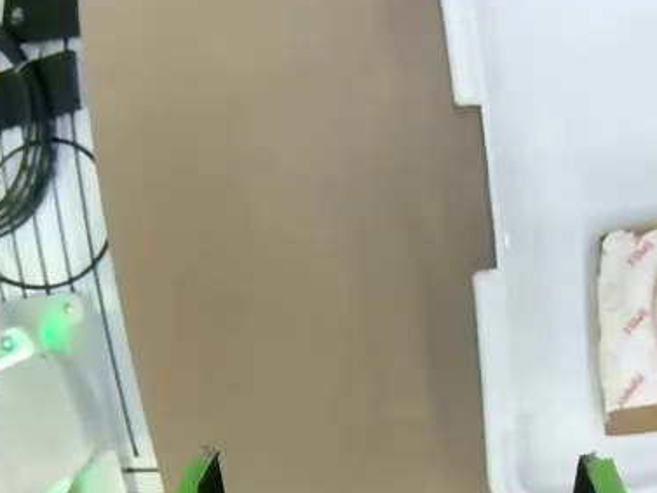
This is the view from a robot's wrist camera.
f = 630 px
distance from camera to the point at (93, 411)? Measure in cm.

58.7 centimetres.

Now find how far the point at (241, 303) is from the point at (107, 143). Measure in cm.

14.3 centimetres.

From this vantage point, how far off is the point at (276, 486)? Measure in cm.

42.8 centimetres.

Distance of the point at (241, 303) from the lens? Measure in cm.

41.3 centimetres.

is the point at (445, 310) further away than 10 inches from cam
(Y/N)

Y.

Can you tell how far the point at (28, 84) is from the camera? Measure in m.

0.536 metres.

